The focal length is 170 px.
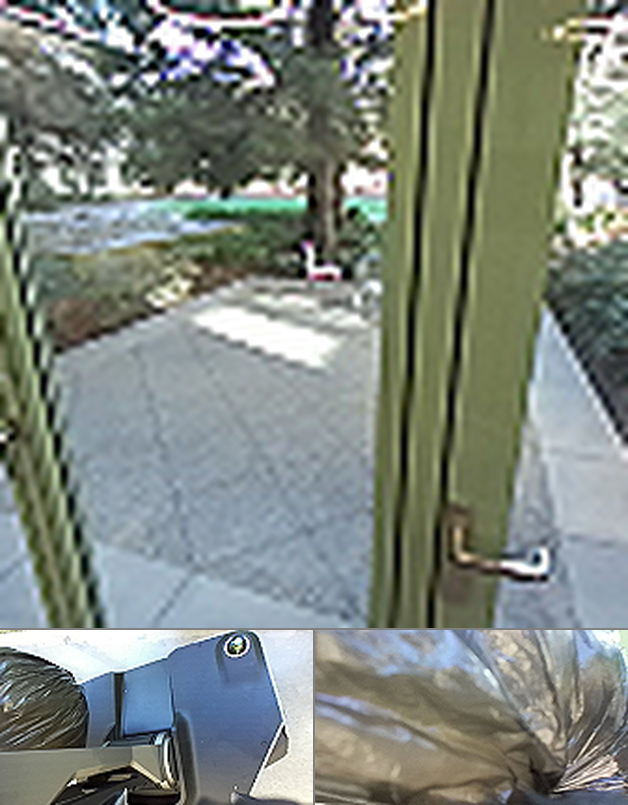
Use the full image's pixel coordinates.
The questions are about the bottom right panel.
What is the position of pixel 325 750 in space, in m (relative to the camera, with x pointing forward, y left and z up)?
(0.087, 0.075, -0.017)

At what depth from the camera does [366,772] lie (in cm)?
9.3

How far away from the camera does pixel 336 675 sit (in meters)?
0.088

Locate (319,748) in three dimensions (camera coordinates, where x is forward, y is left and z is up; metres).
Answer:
(0.086, 0.077, -0.016)

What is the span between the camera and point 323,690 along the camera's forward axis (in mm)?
87

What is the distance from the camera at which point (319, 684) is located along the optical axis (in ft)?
0.284

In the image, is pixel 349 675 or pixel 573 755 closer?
pixel 349 675

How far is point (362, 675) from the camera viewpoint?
9.3 cm

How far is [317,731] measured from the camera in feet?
0.285

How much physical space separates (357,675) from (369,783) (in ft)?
0.197

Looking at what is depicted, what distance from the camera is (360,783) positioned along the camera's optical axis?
93 mm

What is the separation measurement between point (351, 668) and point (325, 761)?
5.0 centimetres

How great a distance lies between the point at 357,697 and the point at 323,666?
21 mm

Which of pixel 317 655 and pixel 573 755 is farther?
pixel 573 755

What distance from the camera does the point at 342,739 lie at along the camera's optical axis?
8.9cm
